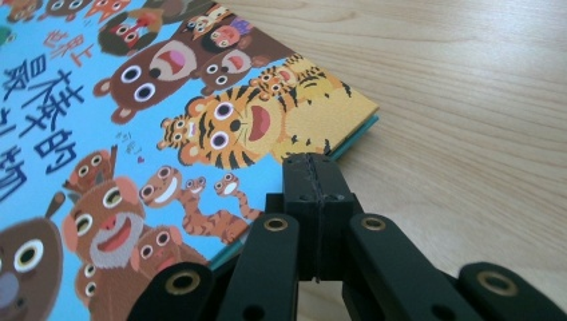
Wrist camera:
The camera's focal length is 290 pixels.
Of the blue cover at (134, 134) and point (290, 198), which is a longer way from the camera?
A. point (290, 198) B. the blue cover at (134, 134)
B. the blue cover at (134, 134)
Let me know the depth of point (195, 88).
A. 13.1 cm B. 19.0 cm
A. 13.1 cm
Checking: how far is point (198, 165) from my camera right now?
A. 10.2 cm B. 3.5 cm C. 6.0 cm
A. 10.2 cm
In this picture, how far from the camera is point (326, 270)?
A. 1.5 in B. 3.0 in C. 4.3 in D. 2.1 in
B. 3.0 in
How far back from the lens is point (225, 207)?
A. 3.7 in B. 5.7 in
A. 3.7 in
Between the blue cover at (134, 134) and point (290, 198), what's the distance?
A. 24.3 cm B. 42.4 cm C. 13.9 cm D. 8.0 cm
D. 8.0 cm
